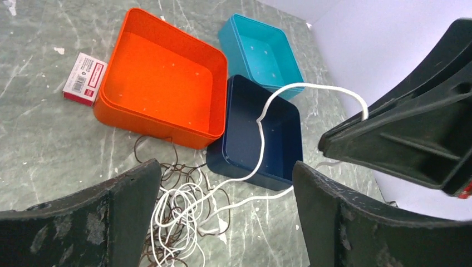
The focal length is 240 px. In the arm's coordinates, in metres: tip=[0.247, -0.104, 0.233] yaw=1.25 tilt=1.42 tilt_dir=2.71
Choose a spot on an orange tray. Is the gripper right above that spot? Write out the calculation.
Orange tray: pixel (161, 99)
Where the gripper would land: (127, 214)
Offset right in the image ≈ 0.014 m
Offset up in the image ≈ 0.186 m
Image right, in the arm's axes = (cos(yaw), sin(yaw)) = (cos(1.25), sin(1.25)) = (0.315, 0.949)
Image up, in the arm's axes = (-sin(yaw), cos(yaw)) = (-0.949, 0.315)
Move = offset right * image right + offset up * image up = 0.014 * (0.315, 0.949) + 0.186 * (-0.949, 0.315) = (-0.172, 0.072) m
Target = tip + move = (0.247, -0.104) + (-0.172, 0.072) = (0.075, -0.032) m
Distance to move = sqrt((-0.172)^2 + 0.072^2) = 0.186 m
Lined up (within 0.02 m)? 0.186 >= 0.02, so no
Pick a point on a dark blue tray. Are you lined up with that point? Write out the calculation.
Dark blue tray: pixel (243, 130)
Where the gripper would land: (127, 214)
Offset right in the image ≈ 0.186 m
Offset up in the image ≈ 0.184 m
Image right, in the arm's axes = (cos(yaw), sin(yaw)) = (cos(1.25), sin(1.25)) = (0.315, 0.949)
Image up, in the arm's axes = (-sin(yaw), cos(yaw)) = (-0.949, 0.315)
Move = offset right * image right + offset up * image up = 0.186 * (0.315, 0.949) + 0.184 * (-0.949, 0.315) = (-0.116, 0.234) m
Target = tip + move = (0.247, -0.104) + (-0.116, 0.234) = (0.131, 0.130) m
Distance to move = sqrt((-0.116)^2 + 0.234^2) = 0.261 m
Lined up (within 0.02 m)? 0.261 >= 0.02, so no
